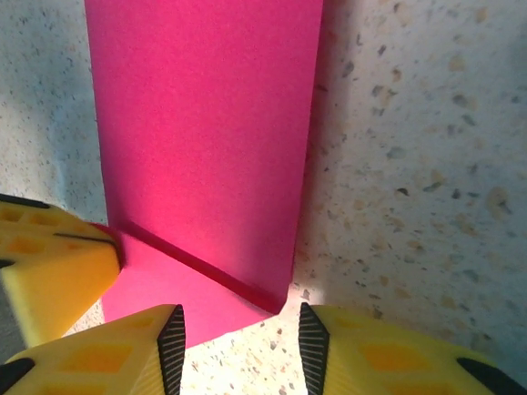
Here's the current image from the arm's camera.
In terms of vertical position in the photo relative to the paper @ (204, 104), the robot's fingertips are further down.
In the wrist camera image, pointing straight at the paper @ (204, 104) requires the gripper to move up.
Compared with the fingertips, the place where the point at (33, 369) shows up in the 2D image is lower.
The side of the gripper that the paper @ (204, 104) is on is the left.
